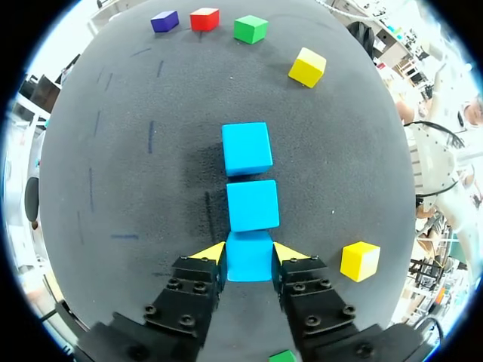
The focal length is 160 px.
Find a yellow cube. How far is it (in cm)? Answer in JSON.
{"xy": [307, 69], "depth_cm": 12.0}
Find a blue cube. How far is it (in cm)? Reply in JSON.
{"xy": [247, 151], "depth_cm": 9.7}
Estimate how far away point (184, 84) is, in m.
0.125
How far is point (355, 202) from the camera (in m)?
0.139
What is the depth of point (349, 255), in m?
0.122
